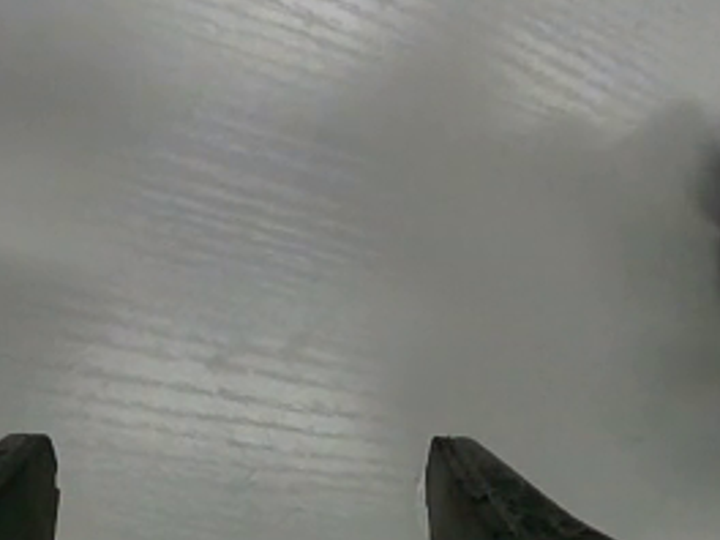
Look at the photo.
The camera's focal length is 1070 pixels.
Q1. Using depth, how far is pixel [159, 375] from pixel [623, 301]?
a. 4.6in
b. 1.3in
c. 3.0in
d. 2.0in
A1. a

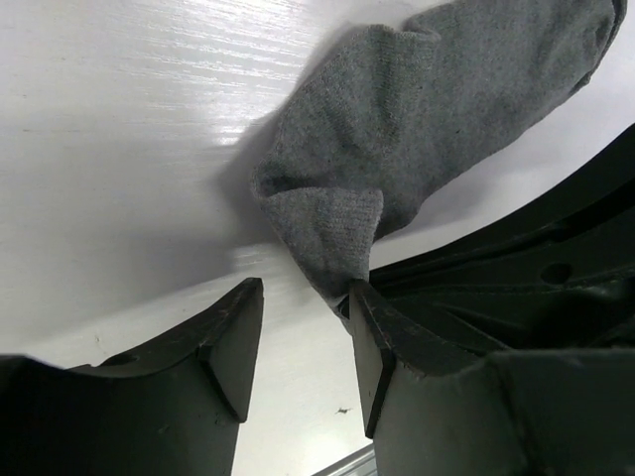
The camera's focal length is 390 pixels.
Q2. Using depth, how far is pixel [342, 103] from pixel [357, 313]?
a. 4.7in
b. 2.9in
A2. b

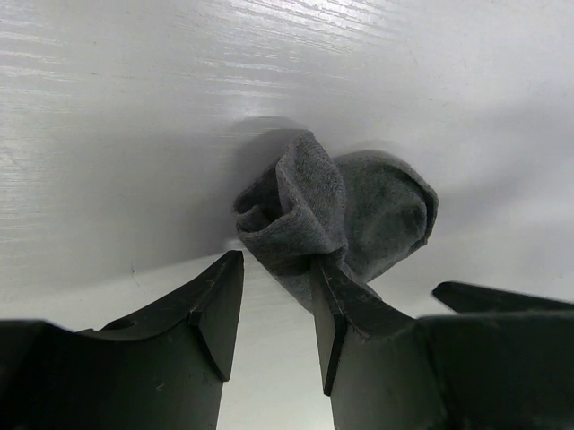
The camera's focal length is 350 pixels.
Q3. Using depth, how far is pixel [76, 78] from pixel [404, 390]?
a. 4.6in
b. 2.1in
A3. a

